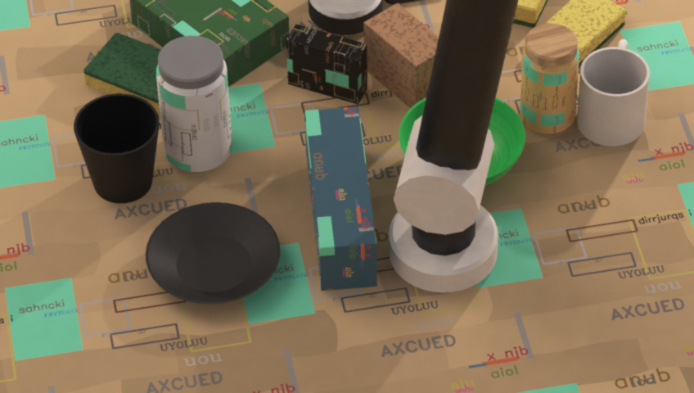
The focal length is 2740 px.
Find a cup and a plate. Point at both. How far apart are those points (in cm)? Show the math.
Cup: at (119, 145), depth ≈ 295.7 cm
Plate: at (213, 253), depth ≈ 287.7 cm
Offset in the image plane ≈ 15.6 cm
Depth offset = 295.7 − 287.7 = 8.0 cm
Distance = √(offset in the image plane² + depth offset²) = √(15.6² + 8.0²) = 17.5 cm
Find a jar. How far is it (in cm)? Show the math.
Position in the image: (194, 104)
Edge pixels: (189, 36), (198, 171)
Apparent span = √((198 − 189)² + (171 − 36)²) = 135 px
True span ≈ 15.3 cm
Distance from the camera = focal length × true span ÷ apparent span = 2740 × 15.3 ÷ 135 = 310.5 cm
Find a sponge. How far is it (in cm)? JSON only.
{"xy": [590, 23], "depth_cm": 307.1}
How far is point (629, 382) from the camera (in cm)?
275.8
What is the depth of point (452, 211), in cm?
275.4
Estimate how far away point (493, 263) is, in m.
2.852
